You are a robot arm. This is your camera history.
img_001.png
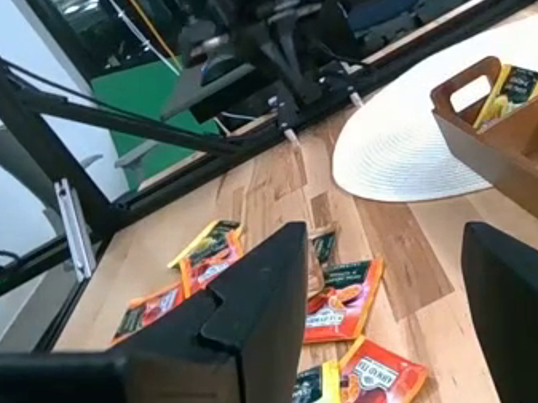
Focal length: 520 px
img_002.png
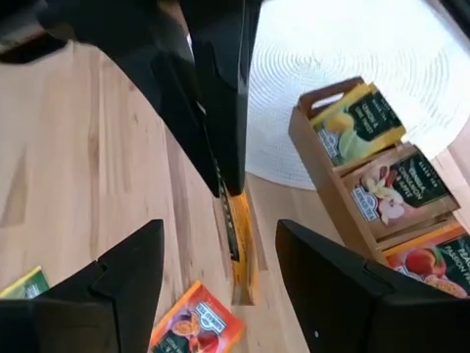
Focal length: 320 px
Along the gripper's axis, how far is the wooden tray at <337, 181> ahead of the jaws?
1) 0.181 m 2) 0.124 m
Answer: 1
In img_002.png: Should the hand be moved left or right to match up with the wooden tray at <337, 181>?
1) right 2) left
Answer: 1
